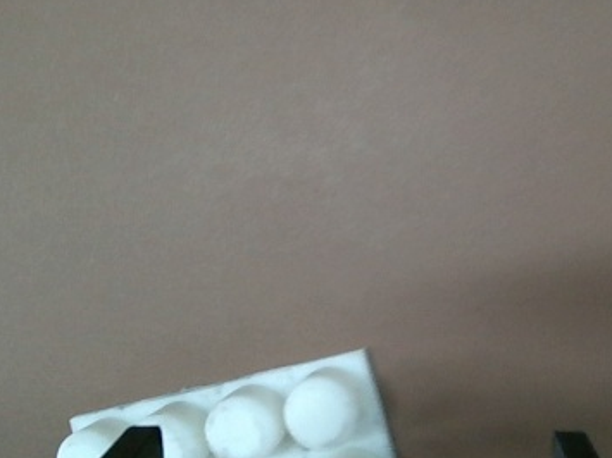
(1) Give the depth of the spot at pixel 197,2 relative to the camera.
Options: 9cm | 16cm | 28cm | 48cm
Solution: 28cm
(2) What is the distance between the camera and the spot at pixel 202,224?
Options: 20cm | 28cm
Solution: 28cm
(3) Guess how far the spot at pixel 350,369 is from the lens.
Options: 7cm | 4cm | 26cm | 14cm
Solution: 26cm
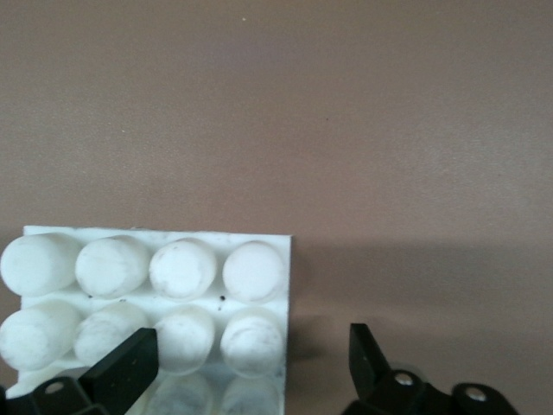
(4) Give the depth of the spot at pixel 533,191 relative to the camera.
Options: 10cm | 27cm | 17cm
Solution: 17cm
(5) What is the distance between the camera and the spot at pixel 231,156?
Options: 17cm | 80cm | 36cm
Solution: 17cm
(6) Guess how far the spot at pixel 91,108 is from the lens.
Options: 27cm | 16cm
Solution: 16cm
